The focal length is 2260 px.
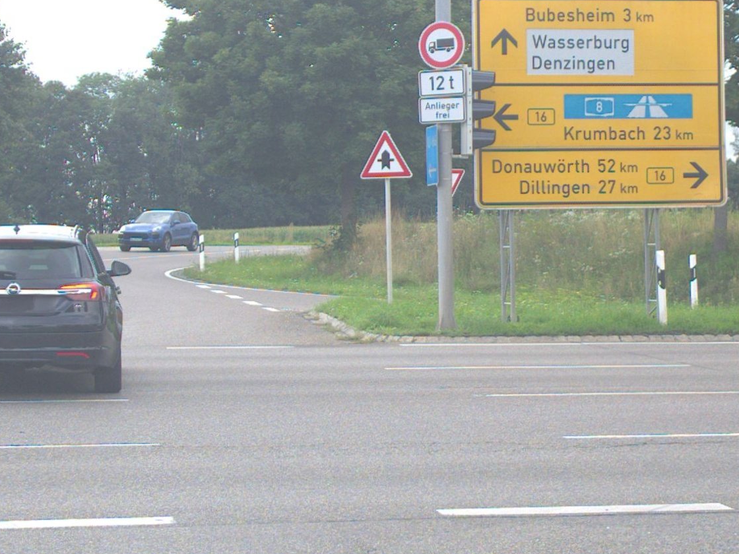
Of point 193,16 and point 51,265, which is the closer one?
point 51,265

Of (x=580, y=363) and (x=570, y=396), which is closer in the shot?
(x=570, y=396)

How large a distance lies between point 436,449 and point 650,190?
15327mm

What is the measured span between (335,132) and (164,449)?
43.8m

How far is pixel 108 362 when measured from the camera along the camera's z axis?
18788mm

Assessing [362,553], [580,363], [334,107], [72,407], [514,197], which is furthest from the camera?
[334,107]

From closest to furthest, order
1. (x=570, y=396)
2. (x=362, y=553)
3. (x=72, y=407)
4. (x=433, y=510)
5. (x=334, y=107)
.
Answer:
(x=362, y=553)
(x=433, y=510)
(x=72, y=407)
(x=570, y=396)
(x=334, y=107)

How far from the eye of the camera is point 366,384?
66.4 feet

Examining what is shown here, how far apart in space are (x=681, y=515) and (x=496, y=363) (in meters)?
11.2

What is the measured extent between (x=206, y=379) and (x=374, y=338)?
7.10 meters

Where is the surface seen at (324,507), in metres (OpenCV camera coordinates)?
(-0.24, 1.24, 12.25)

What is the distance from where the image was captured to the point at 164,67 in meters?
60.4

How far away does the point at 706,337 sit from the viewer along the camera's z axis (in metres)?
28.0

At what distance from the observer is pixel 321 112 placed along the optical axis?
2297 inches

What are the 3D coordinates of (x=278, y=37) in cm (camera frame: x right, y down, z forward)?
(-235, -614, 5831)

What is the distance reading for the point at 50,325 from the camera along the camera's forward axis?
18492mm

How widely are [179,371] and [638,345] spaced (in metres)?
6.88

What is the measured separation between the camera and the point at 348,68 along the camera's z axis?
190 ft

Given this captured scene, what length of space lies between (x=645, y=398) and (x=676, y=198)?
11255 mm

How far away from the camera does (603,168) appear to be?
29.9 metres

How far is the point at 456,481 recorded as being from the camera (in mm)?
13279

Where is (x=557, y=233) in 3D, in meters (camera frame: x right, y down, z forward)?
(4.30, -1.00, 51.60)
